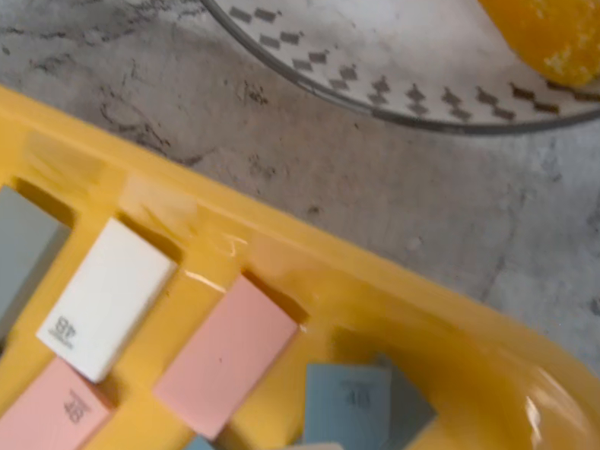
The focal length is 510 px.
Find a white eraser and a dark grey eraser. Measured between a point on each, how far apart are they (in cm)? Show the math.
White eraser: at (116, 283), depth ≈ 16.4 cm
Dark grey eraser: at (14, 242), depth ≈ 17.0 cm
Offset across the image ≈ 3.8 cm
Depth offset = 17.0 - 16.4 = 0.6 cm
Total distance = sqrt(offset across the image^2 + depth offset^2) = sqrt(3.8^2 + 0.6^2) = 3.8 cm
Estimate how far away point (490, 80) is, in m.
0.161
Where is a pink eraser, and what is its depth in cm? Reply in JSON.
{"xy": [60, 410], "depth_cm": 16.3}
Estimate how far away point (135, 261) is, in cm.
16.4
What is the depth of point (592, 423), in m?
0.105
